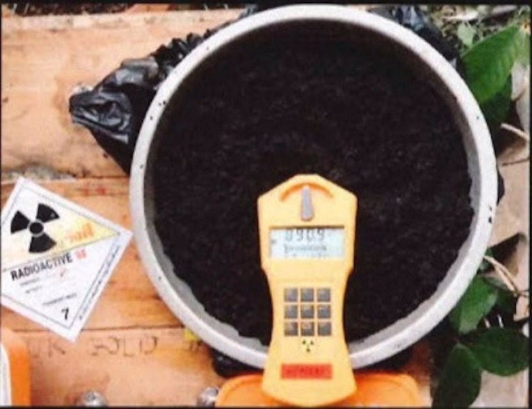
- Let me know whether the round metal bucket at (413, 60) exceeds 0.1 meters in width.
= Yes.
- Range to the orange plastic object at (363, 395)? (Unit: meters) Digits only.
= 1.245
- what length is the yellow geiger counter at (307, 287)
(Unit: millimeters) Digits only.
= 164
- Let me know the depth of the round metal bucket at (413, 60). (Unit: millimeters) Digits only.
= 1291
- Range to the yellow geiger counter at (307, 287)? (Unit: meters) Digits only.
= 1.238
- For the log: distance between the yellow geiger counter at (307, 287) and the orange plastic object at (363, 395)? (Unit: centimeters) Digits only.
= 8.8
